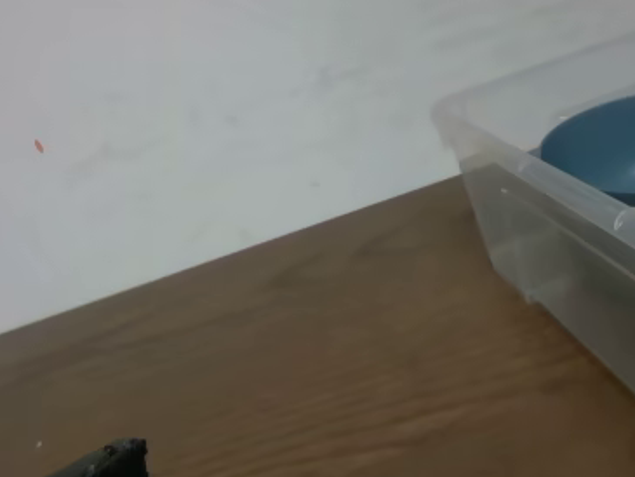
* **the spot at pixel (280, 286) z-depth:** 21 in
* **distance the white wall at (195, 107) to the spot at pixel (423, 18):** 9 in
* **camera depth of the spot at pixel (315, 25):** 22 in
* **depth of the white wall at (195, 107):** 22 in
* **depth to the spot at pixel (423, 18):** 22 in
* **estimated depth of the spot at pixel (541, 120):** 16 in
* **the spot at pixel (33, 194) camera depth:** 24 in
